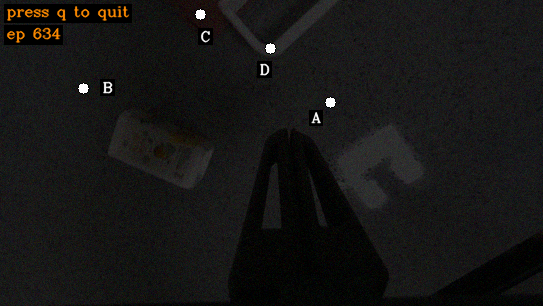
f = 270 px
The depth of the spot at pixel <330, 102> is 10 inches.
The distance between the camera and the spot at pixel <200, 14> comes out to 7 inches.
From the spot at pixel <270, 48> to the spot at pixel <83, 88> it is 8 inches.
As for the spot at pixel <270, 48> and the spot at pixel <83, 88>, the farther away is the spot at pixel <83, 88>.
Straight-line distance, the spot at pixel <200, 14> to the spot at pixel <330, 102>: 5 inches.
